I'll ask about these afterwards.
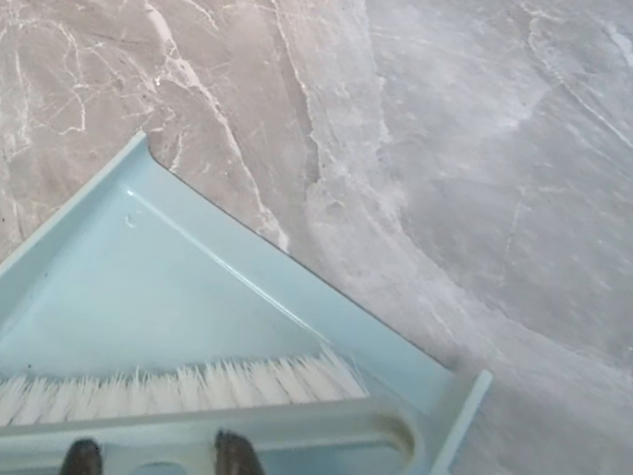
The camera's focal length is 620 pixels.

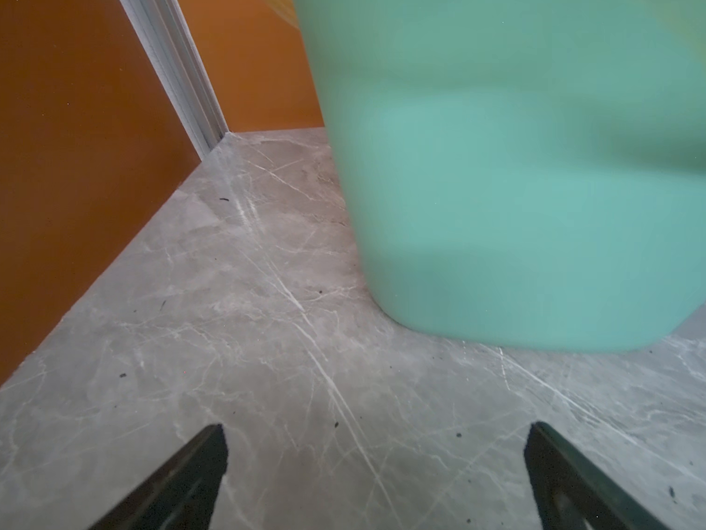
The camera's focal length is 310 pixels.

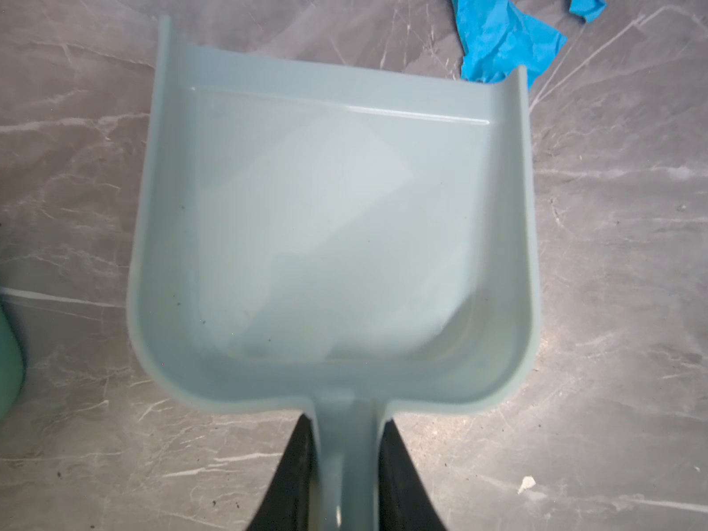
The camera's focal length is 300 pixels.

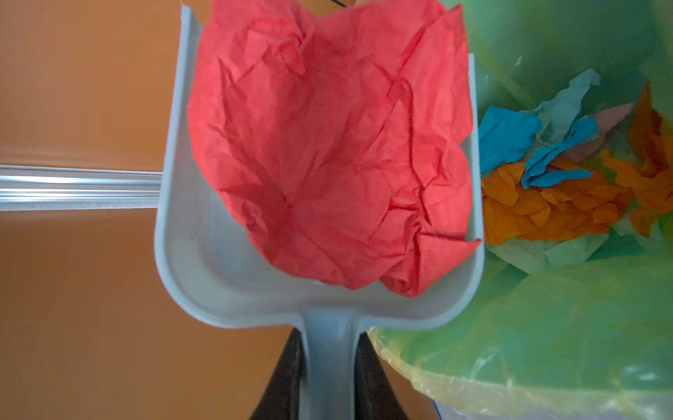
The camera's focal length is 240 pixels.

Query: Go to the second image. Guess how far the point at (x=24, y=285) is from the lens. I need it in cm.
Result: 26.3 centimeters
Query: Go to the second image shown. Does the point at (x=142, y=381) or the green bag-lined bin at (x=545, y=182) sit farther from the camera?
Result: the point at (x=142, y=381)
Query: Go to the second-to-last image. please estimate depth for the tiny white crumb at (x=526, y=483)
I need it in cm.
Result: 20.4 centimeters
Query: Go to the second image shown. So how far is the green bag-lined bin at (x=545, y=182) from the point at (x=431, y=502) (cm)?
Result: 13.1 centimeters
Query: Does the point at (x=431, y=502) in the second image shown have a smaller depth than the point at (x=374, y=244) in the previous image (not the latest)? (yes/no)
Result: no
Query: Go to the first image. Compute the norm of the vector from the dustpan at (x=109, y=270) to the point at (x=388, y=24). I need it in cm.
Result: 16.5 centimeters
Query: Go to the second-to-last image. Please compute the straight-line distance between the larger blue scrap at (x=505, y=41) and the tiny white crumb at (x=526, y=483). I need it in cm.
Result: 27.7 centimeters
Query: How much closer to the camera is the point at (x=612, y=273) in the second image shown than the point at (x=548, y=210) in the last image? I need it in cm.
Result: 11.4 centimeters
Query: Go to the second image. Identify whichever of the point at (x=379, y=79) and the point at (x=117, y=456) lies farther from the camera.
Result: the point at (x=117, y=456)
